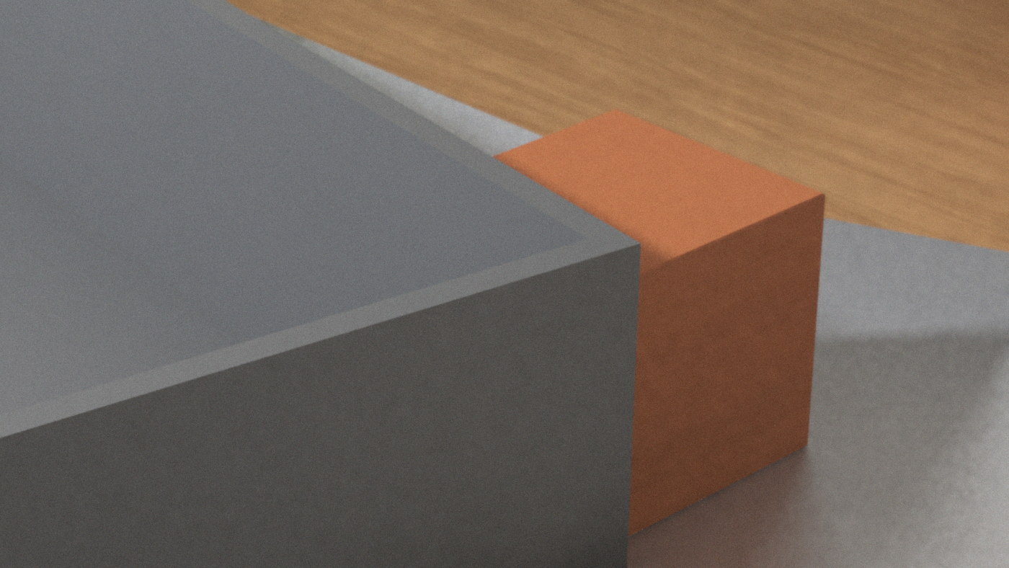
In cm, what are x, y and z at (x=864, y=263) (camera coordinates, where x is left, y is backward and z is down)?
(-8.4, -72.7, -0.5)

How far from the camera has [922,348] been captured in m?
0.689

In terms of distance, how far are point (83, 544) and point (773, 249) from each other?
169 mm

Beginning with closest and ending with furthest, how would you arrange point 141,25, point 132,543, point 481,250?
point 132,543
point 481,250
point 141,25

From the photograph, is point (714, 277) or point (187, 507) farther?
point (714, 277)

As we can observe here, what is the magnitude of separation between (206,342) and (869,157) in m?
1.664

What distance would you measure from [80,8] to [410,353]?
7.96 inches

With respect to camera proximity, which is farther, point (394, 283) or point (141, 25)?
point (141, 25)

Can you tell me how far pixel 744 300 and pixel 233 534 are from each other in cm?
13.3

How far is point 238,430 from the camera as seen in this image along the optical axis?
1.708 ft

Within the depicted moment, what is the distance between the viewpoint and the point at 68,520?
0.506 m

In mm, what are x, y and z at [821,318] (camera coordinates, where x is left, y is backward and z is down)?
(-72, -701, 8)

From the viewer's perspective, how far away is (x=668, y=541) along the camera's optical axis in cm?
61.2

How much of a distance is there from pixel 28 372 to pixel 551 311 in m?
0.157

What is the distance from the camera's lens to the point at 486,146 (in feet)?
2.580

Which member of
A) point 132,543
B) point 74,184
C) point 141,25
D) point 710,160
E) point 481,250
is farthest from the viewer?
point 74,184

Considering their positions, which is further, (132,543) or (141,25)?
(141,25)

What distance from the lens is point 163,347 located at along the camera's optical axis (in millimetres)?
676

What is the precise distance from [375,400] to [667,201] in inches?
4.09

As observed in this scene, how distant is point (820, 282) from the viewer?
2.353ft

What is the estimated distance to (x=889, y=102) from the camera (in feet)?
7.870

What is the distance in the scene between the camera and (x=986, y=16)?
8.419 feet

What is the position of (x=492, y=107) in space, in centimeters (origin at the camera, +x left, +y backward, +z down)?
(0.9, -237.5, -13.5)
